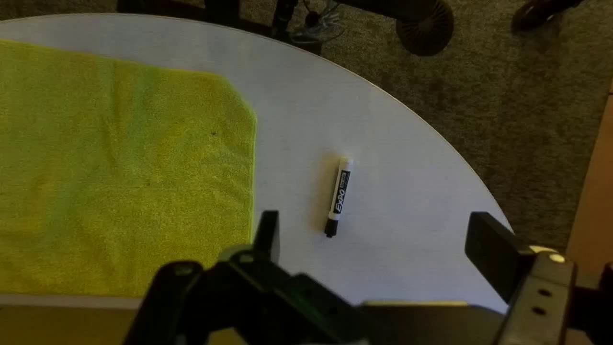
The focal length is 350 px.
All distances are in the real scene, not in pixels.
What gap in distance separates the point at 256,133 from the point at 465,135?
3.440ft

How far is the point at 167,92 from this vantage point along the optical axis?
0.460 meters

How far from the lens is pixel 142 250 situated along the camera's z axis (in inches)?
19.28

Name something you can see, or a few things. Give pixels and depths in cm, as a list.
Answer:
- towel [129, 177]: 47.0 cm

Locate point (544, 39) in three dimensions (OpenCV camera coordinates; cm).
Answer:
(86.7, -49.7, 129.1)

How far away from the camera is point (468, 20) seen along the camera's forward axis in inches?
48.55

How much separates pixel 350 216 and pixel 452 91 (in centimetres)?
93.5

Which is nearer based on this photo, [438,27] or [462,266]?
[462,266]

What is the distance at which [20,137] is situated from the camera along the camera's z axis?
435 millimetres

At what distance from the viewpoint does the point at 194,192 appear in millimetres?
488

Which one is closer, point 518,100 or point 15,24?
point 15,24

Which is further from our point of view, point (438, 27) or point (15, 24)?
point (438, 27)

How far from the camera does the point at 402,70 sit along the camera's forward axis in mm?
1223

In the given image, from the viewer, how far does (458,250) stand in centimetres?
57.9

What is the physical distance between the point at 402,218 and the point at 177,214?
33.5 cm

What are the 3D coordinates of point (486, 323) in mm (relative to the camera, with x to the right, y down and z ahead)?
(45, 37, 88)

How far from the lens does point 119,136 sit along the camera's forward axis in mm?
458

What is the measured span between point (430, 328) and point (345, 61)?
1178mm
